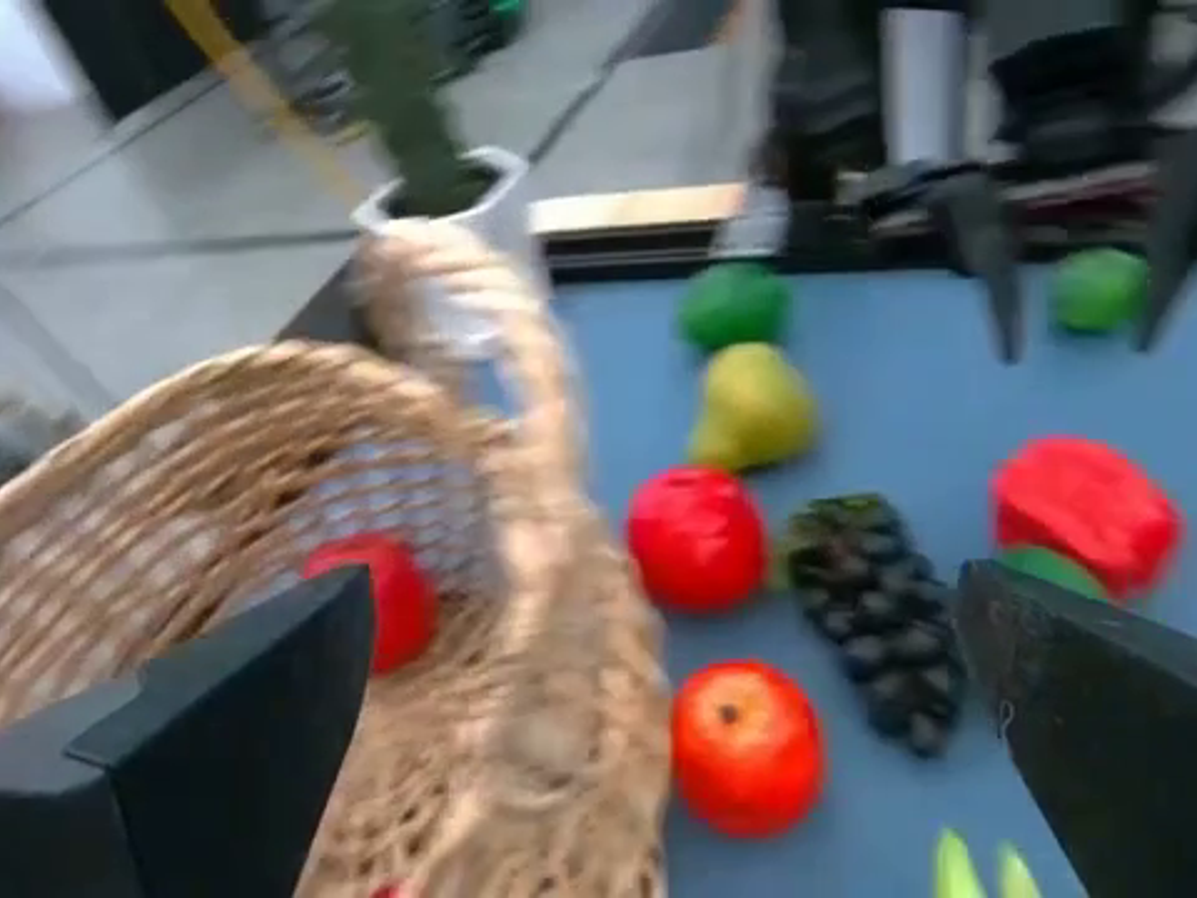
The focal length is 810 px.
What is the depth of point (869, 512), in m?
0.446
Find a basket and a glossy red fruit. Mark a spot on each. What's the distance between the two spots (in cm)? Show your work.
Basket: at (302, 445), depth ≈ 41.8 cm
Glossy red fruit: at (697, 527), depth ≈ 43.9 cm
Offset in the image plane ≈ 21.1 cm
Depth offset = 43.9 − 41.8 = 2.1 cm
Total distance = √(offset in the image plane² + depth offset²) = √(21.1² + 2.1²) = 21.2 cm
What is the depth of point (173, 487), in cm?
38.5
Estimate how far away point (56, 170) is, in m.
4.781
